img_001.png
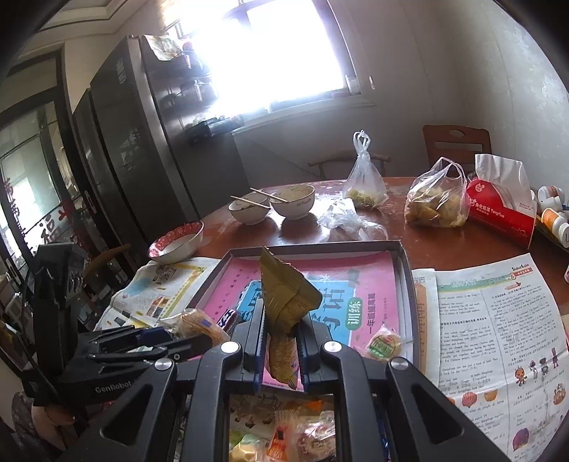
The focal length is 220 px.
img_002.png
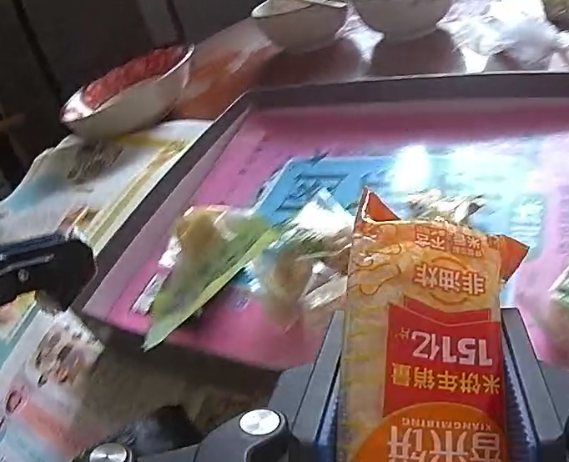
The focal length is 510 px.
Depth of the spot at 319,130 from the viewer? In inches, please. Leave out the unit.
14.9

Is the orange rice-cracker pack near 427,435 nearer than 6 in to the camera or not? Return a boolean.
true

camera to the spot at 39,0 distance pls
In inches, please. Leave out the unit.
42.4

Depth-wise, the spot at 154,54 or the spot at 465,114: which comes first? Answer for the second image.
spot at 465,114

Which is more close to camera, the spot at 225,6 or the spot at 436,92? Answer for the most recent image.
spot at 436,92

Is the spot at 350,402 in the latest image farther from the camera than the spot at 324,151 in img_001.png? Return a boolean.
false

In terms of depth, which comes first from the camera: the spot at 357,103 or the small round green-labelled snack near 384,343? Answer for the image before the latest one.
small round green-labelled snack near 384,343

